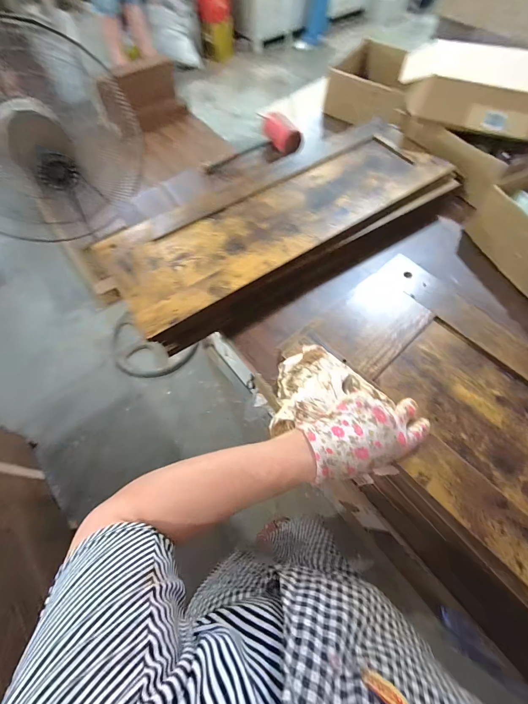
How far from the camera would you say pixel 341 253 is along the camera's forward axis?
27.84 inches

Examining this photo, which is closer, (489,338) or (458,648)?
(489,338)

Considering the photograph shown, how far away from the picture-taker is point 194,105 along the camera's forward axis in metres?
2.21

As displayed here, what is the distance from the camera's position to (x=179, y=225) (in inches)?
26.42

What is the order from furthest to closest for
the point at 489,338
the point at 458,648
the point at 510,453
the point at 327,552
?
the point at 458,648 > the point at 327,552 > the point at 489,338 > the point at 510,453

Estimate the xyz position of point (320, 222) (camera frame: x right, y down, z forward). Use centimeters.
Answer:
(12.4, -28.5, 66.8)

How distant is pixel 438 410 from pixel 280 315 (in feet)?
1.26

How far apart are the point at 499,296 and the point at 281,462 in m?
0.72

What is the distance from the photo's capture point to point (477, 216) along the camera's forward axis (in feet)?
2.38

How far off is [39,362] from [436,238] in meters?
1.91

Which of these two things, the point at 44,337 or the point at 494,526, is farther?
the point at 44,337

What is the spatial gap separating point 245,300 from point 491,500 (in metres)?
0.50

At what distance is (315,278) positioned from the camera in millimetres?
719

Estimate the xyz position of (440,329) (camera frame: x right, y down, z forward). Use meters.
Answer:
(0.257, -0.033, 0.443)

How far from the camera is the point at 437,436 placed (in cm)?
37.5

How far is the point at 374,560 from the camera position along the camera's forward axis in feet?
3.61

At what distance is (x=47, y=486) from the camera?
120.2 centimetres

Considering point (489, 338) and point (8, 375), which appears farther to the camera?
point (8, 375)

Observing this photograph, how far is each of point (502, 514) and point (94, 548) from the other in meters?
0.41

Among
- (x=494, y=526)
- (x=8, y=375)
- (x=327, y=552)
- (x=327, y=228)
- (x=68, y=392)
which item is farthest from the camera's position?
(x=8, y=375)

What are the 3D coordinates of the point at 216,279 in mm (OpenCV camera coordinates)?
(-92, -141, 597)

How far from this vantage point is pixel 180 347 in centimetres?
63.1

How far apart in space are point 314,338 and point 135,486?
0.29m
